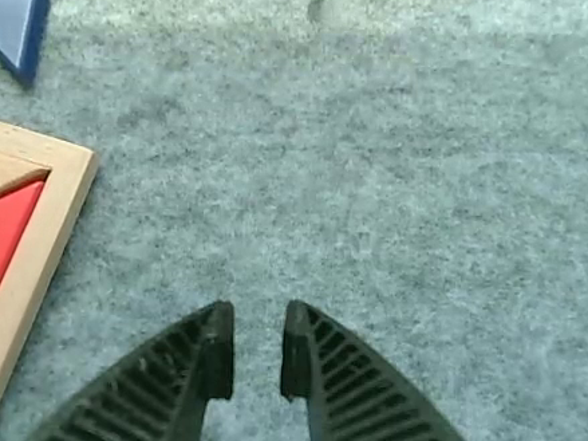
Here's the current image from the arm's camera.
[request] nearer the camera? the spot at pixel (129,388) or the spot at pixel (575,31)
[reply] spot at pixel (129,388)
